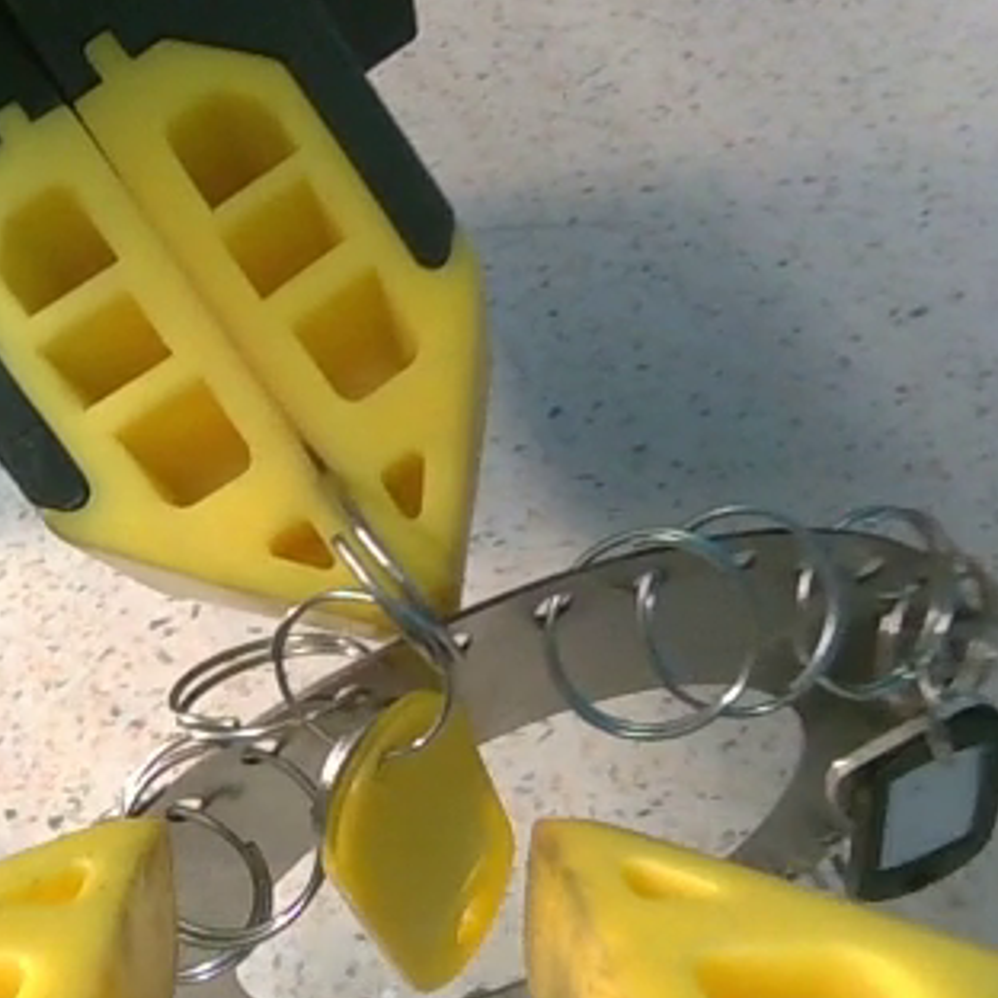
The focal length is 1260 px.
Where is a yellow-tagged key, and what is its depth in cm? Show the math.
Location: (414, 852)
Edges: (342, 895), (494, 794)
Size in the image = √((494 - 342)² + (895 - 794)²) = 182 px
Real size ≈ 1.9 cm
Distance from the camera = focal length × real size / size in the image = 1260 × 1.9 / 182 = 13.2 cm
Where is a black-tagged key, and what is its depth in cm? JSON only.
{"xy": [919, 791], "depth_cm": 15.0}
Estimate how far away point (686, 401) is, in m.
0.346
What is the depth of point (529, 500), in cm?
33.7
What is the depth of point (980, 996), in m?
0.064
